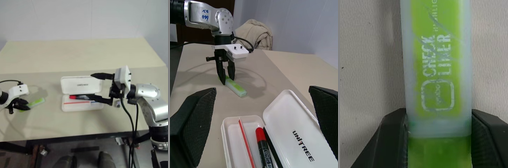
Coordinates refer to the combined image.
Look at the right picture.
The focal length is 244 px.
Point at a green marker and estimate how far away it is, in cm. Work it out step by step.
Pixel: (436, 73)
Endpoints: (405, 83), (471, 81)
Size in pixels = sqrt((471 - 405)^2 + (83 - 81)^2) = 66 px
Real size: about 2.5 cm
Distance from the camera = focal length * real size / size in pixels = 244 * 2.5 / 66 = 9.2 cm
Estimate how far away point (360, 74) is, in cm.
10.5
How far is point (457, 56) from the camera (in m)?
0.09
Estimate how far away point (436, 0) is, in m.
0.09
